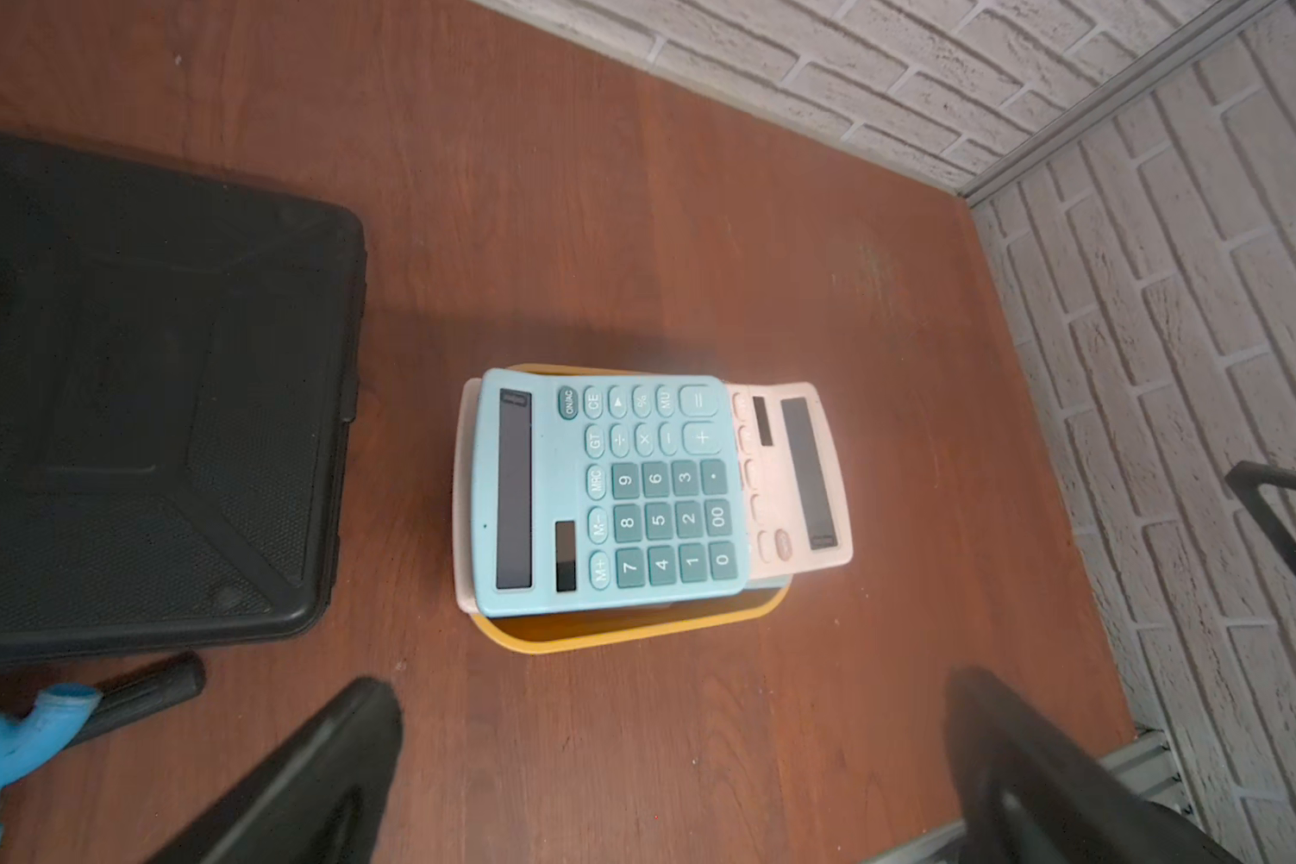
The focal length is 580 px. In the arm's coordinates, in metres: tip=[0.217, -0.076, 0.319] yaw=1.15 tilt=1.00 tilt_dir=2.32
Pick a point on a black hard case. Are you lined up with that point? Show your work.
Black hard case: at (113, 413)
Spot straight below the gripper: (400, 653)
Gap right in the image ~ -0.148 m
Gap up in the image ~ 0.097 m
Image right, in the arm's axes = (cos(yaw), sin(yaw)) = (cos(1.15), sin(1.15)) = (0.408, 0.913)
Image up, in the arm's axes = (-sin(yaw), cos(yaw)) = (-0.913, 0.408)
Move = gap right * image right + gap up * image up = -0.148 * (0.408, 0.913) + 0.097 * (-0.913, 0.408) = (-0.149, -0.096) m
New position = tip + move = (0.217, -0.076) + (-0.149, -0.096) = (0.068, -0.172) m
Length of the move = sqrt((-0.149)**2 + (-0.096)**2) = 0.177 m
Lined up (within 0.02 m)? 0.177 >= 0.02, so no
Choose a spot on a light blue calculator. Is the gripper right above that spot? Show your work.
Light blue calculator: at (604, 491)
Spot straight below the gripper: (400, 653)
Gap right in the image ~ 0.077 m
Gap up in the image ~ 0.078 m
Image right, in the arm's axes = (cos(yaw), sin(yaw)) = (cos(1.15), sin(1.15)) = (0.408, 0.913)
Image up, in the arm's axes = (-sin(yaw), cos(yaw)) = (-0.913, 0.408)
Move = gap right * image right + gap up * image up = 0.077 * (0.408, 0.913) + 0.078 * (-0.913, 0.408) = (-0.040, 0.102) m
New position = tip + move = (0.217, -0.076) + (-0.040, 0.102) = (0.177, 0.026) m
Length of the move = sqrt((-0.040)**2 + 0.102**2) = 0.110 m
Lined up (within 0.02 m)? 0.110 >= 0.02, so no
